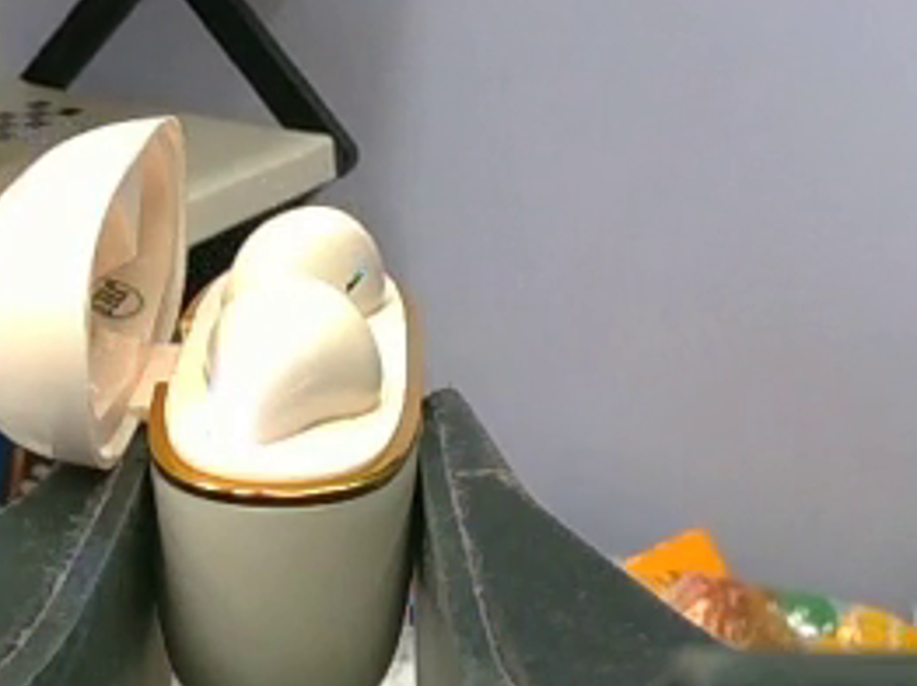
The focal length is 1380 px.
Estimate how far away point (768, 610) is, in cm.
58.9
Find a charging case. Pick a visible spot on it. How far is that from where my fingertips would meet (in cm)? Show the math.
Where the fingertips would meet: pixel (297, 424), depth ≈ 14.9 cm
Charging case: pixel (288, 523), depth ≈ 10.6 cm
Ahead = object depth - fingertip depth = 10.6 - 14.9 = -4.3 cm
Right of the fingertips ≈ 0.1 cm
Down from the fingertips ≈ 0.2 cm
Distance = √(ahead² + right² + down²) = √((-4.3)² + 0.1² + 0.2²) = 4.3 cm
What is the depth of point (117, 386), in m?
0.118
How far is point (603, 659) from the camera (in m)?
0.077
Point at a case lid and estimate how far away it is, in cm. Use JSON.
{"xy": [71, 278], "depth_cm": 10.7}
